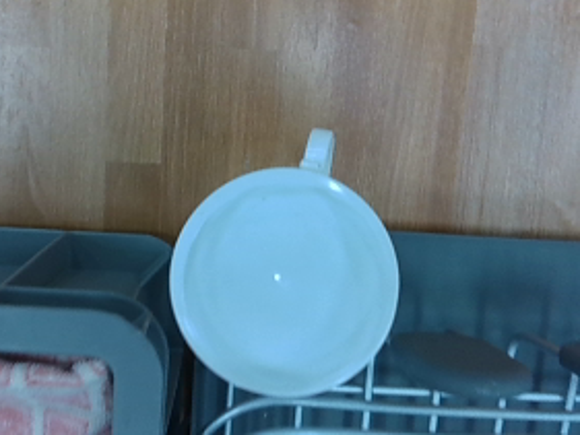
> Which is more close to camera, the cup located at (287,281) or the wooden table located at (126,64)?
the cup
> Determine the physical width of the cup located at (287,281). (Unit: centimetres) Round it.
7 centimetres
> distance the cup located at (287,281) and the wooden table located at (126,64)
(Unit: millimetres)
159 millimetres
